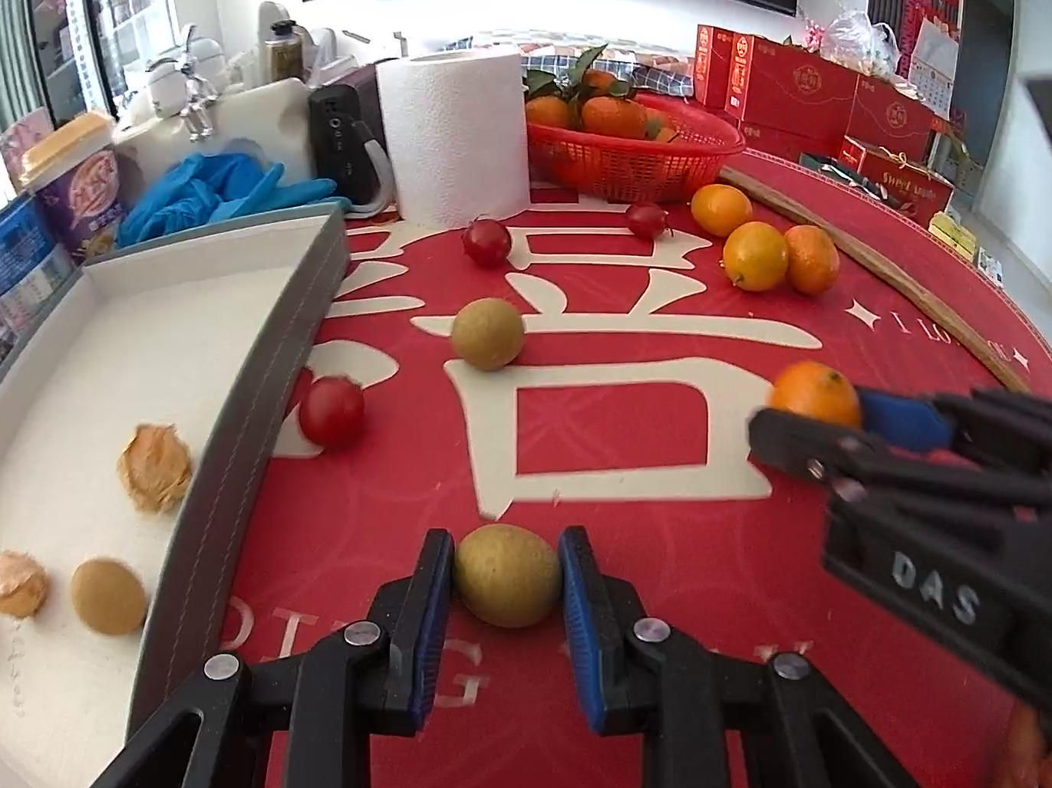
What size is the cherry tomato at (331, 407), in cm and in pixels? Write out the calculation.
Physical span ≈ 2.4 cm
Edges: (331, 376), (331, 448)
Span in pixels = 448 − 376 = 72 px
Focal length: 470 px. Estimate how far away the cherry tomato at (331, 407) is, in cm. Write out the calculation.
Depth = focal length × physical span ÷ span in pixels = 470 × 2.4 ÷ 72 = 15.7 cm
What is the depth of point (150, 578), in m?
0.119
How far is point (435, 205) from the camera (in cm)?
24.2
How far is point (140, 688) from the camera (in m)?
0.070
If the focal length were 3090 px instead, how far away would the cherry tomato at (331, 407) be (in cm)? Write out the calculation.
Depth = focal length × physical span ÷ span in pixels = 3090 × 2.4 ÷ 72 = 103.0 cm
